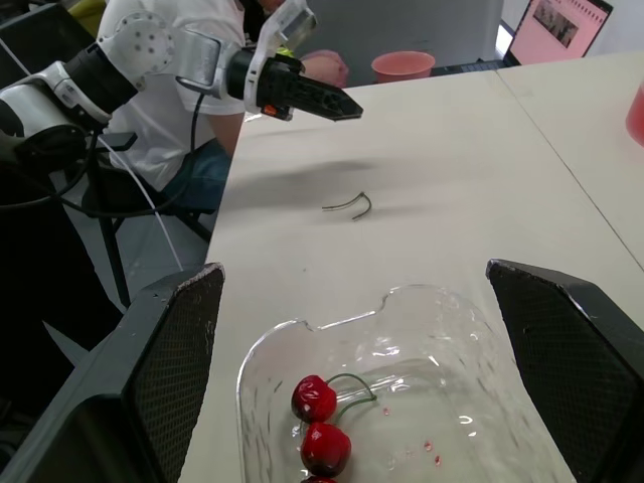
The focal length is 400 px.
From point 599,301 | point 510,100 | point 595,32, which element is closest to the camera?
point 599,301

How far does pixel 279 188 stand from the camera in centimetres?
46.9

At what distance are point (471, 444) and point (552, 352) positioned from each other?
21.0 cm

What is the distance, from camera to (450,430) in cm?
25.7

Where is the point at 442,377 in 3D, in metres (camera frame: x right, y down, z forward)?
(0.085, 0.097, 0.280)

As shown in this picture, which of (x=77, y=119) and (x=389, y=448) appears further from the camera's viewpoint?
(x=77, y=119)

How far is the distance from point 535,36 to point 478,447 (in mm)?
1019

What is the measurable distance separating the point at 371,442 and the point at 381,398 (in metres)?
0.03

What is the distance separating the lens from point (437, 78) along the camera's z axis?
61.5cm

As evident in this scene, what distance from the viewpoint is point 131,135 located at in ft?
2.62

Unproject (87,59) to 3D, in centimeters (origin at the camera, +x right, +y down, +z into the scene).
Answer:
(-22.1, -17.0, 36.0)

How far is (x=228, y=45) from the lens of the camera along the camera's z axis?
15.34 inches

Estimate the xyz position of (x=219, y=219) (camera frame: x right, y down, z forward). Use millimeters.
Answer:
(-119, -26, 447)

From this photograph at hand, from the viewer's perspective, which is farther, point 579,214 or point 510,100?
point 510,100

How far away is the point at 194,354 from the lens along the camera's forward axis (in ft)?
0.26

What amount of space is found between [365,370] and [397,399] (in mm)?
32

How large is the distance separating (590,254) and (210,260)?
1.165 feet

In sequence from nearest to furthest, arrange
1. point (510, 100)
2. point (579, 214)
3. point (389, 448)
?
point (389, 448), point (579, 214), point (510, 100)

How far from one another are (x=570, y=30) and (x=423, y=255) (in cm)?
79.8

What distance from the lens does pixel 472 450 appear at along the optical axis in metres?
0.25

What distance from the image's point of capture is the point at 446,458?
24.6 centimetres

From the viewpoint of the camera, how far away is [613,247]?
34.2 cm
